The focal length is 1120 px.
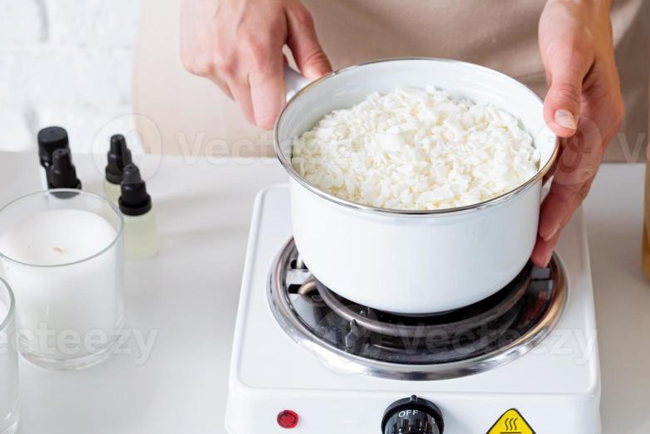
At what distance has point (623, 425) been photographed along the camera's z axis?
97 centimetres

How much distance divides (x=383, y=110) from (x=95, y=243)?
289mm

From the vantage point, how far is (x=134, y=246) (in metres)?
1.16

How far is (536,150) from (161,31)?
2.19ft

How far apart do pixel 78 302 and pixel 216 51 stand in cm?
30

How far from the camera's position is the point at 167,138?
1514 mm

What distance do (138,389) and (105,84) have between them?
3.94 feet

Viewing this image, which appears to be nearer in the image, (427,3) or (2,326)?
(2,326)

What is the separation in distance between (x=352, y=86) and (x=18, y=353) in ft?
1.28

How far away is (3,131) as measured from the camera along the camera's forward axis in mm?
2219

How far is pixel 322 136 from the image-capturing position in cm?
99

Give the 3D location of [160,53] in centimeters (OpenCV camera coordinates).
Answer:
(-22, -21, 148)

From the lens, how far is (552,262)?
106 cm

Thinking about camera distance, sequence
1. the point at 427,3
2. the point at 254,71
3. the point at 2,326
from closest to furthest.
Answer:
the point at 2,326
the point at 254,71
the point at 427,3

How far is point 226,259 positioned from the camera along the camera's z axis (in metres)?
1.16

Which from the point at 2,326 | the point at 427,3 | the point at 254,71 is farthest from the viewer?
the point at 427,3

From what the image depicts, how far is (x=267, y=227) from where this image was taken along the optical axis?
1.12 meters

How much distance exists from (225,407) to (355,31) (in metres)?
0.57

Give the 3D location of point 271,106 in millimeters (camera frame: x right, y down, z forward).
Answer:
(-52, -107, 1087)

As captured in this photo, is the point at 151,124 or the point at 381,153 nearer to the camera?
the point at 381,153

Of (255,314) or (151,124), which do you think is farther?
(151,124)

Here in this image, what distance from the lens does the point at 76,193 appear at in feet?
3.55

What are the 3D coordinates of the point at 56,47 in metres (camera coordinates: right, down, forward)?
(-0.49, -0.31, 2.09)
